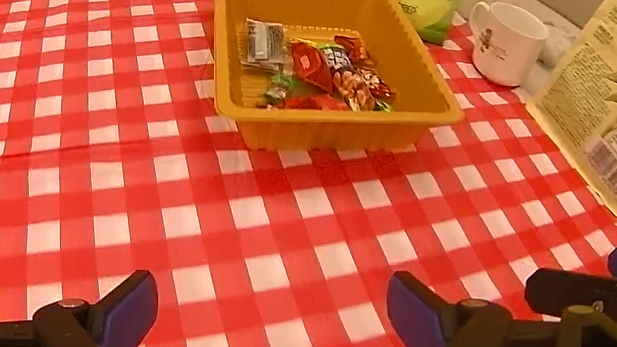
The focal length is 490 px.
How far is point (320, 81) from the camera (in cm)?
49.3
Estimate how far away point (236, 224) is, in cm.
38.6
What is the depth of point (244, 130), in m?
0.418
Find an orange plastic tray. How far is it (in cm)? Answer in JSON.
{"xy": [312, 5], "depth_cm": 59.0}
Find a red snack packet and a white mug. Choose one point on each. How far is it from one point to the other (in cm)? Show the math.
Red snack packet: pixel (309, 64), depth: about 49.8 cm
White mug: pixel (510, 35), depth: about 52.4 cm
Difference in the image plane: about 25.0 cm
Depth difference = 52.4 - 49.8 = 2.6 cm
Straight-line distance = sqrt(difference in the image plane^2 + depth difference^2) = sqrt(25.0^2 + 2.6^2) = 25.1 cm
